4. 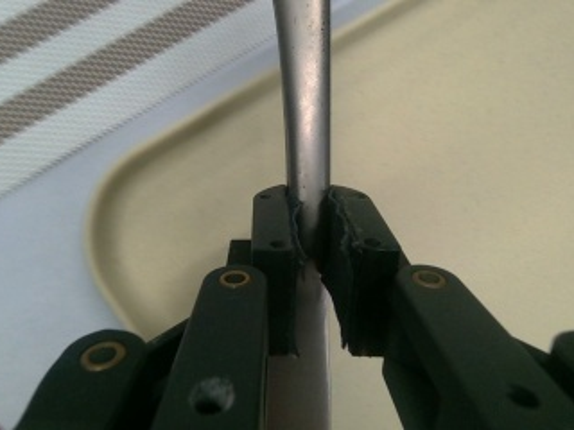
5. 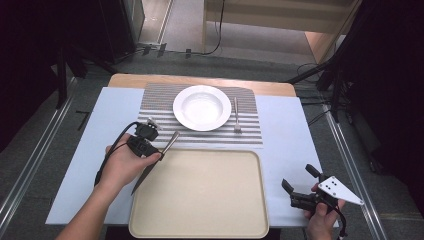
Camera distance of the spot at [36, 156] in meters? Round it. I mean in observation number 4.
0.13 m.
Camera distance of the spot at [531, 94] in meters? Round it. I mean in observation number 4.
About 0.17 m from the camera.
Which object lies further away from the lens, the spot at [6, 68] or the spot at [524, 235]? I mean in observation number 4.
The spot at [524, 235] lies farther out.
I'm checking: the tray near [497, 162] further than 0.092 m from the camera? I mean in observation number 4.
yes
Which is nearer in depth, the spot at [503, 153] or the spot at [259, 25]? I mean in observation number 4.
The spot at [259, 25] is closer to the camera.
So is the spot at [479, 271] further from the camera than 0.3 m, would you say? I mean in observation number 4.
no
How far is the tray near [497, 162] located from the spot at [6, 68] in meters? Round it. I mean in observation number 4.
They're about 0.19 m apart.
